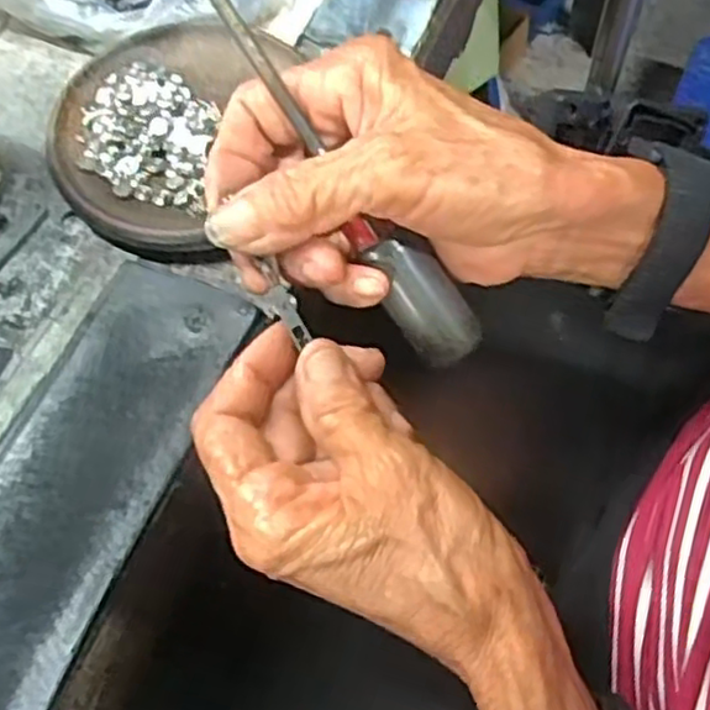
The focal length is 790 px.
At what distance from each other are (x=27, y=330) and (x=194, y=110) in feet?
0.383

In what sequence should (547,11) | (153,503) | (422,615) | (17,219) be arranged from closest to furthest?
(422,615) → (153,503) → (17,219) → (547,11)

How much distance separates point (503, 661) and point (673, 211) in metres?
0.153

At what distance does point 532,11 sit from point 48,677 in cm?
120.3

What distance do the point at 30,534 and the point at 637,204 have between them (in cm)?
22.3

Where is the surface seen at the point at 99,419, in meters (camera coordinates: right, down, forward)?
(-0.087, 0.023, 0.289)

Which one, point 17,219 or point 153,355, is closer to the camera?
point 153,355

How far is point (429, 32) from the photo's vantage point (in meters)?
0.384

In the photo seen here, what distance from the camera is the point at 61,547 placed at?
268 millimetres

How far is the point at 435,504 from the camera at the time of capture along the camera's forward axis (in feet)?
0.709

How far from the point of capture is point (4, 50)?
391mm

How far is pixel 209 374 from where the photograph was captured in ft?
0.960

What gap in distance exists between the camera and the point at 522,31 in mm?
1232

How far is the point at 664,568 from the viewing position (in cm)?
28.9

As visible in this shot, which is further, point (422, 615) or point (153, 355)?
point (153, 355)

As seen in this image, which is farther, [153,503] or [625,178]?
[153,503]

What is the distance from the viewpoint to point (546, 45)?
124.5 cm

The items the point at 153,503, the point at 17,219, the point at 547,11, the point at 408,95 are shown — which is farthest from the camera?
the point at 547,11

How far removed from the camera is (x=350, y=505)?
0.222 meters

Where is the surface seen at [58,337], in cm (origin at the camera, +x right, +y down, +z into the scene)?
(-10.9, -0.6, 31.5)

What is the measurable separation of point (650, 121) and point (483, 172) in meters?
0.089

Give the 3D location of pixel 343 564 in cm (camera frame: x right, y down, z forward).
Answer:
(-0.2, 5.8, 21.5)

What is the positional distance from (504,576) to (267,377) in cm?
9.4
